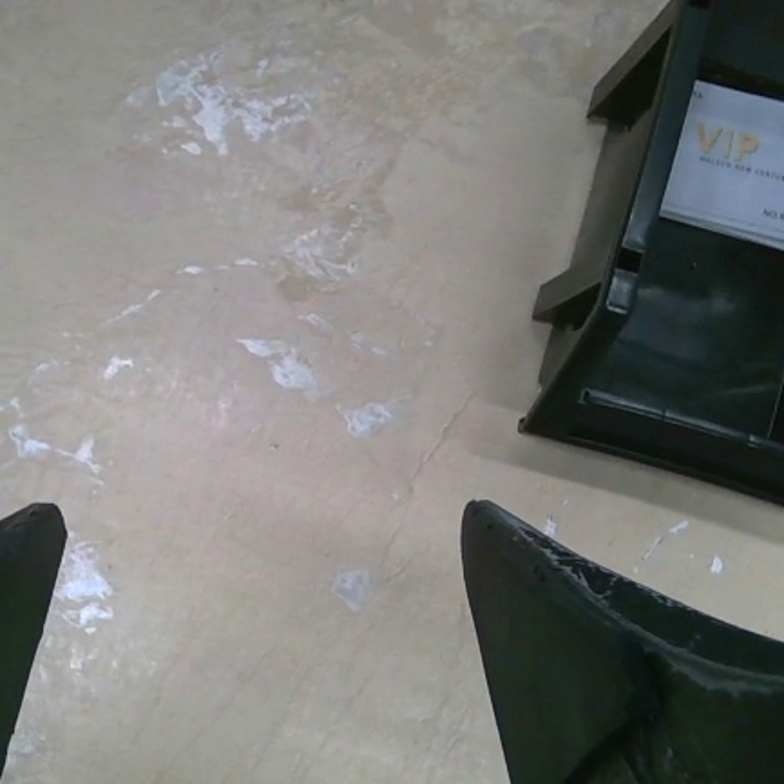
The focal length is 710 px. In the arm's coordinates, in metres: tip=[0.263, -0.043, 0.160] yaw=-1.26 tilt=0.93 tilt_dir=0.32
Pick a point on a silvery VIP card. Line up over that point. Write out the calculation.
Silvery VIP card: pixel (754, 176)
Going straight down, the gripper lands at: (279, 494)
Offset right in the image ≈ 0.197 m
Offset up in the image ≈ 0.131 m
Image right, in the arm's axes = (cos(yaw), sin(yaw)) = (cos(-1.26), sin(-1.26)) = (0.306, -0.952)
Image up, in the arm's axes = (-sin(yaw), cos(yaw)) = (0.952, 0.306)
Move = offset right × image right + offset up × image up = 0.197 × (0.306, -0.952) + 0.131 × (0.952, 0.306) = (0.185, -0.147) m
Target = tip + move = (0.263, -0.043) + (0.185, -0.147) = (0.448, -0.190) m
Length of the move = √(0.185² + (-0.147)²) = 0.236 m
Lined up already (within 0.02 m)? 0.236 ≥ 0.02, so no
